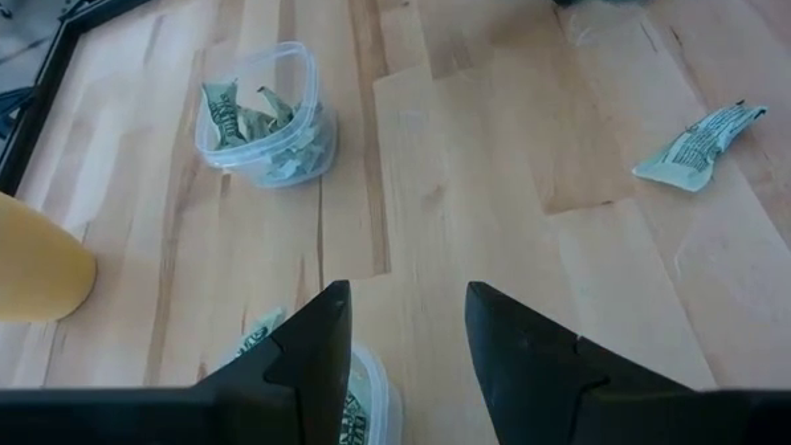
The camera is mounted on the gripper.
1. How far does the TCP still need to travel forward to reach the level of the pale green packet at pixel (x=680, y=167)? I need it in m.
0.106 m
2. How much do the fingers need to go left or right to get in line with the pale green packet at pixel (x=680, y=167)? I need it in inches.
5.4 in to the right
